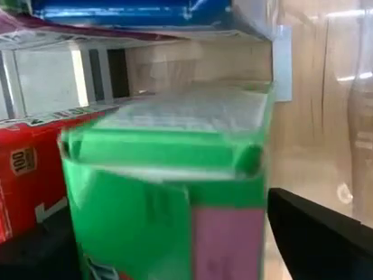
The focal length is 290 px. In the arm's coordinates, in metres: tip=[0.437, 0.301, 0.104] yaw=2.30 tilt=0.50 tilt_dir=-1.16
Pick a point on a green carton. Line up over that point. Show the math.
Green carton: pixel (172, 207)
Where the gripper would land: (192, 198)
Gap right in the picture ≈ 0.017 m (as if seen from straight overhead; perspective puts the point's pixel left of the landing spot)
Gap up in the picture ≈ 0.019 m (as if seen from straight overhead; perspective puts the point's pixel below the landing spot)
Picture right, in the arm's axes = (cos(yaw), sin(yaw)) = (cos(2.30), sin(2.30)) = (-0.666, 0.746)
Picture up, in the arm's axes = (-sin(yaw), cos(yaw)) = (-0.746, -0.666)
Move = gap right × picture right + gap up × picture up = 0.017 × (-0.666, 0.746) + 0.019 × (-0.746, -0.666) = (-0.025, 0.000) m
Goal = tip + move = (0.437, 0.301) + (-0.025, 0.000) = (0.412, 0.301) m
Length of the move = √((-0.025)² + 0.000²) = 0.025 m
Lined up to begin with (within 0.02 m)? 0.025 ≥ 0.02, so no
